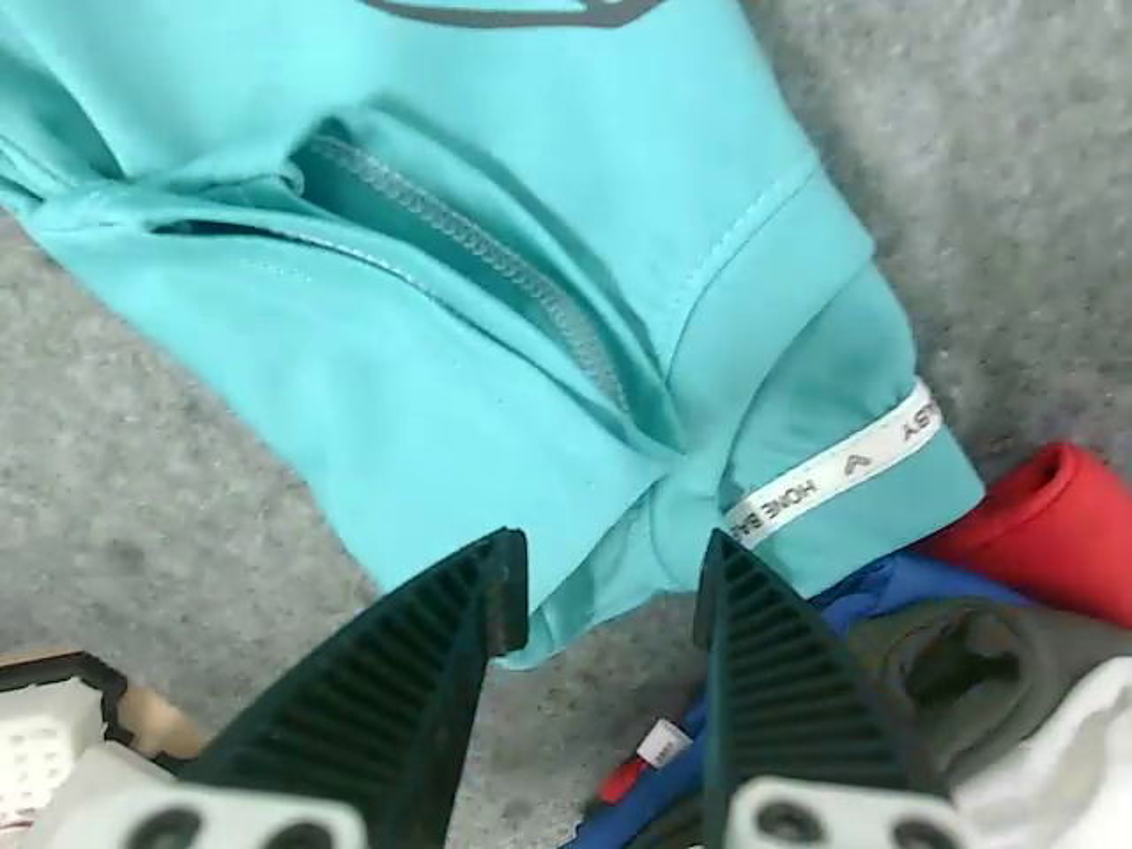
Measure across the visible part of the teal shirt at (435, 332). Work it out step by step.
Actual span ≈ 16.5 cm
Edges: (140, 332), (908, 332)
Span in the image = 908 - 140 = 768 px
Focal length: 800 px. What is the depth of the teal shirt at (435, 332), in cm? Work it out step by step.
Distance = focal length * actual span / span in the image = 800 * 16.5 / 768 = 17.2 cm
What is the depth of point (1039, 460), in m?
0.179
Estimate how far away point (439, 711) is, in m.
0.092
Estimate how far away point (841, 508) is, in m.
0.168
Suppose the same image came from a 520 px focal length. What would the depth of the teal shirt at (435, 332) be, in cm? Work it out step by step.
Distance = focal length * actual span / span in the image = 520 * 16.5 / 768 = 11.2 cm
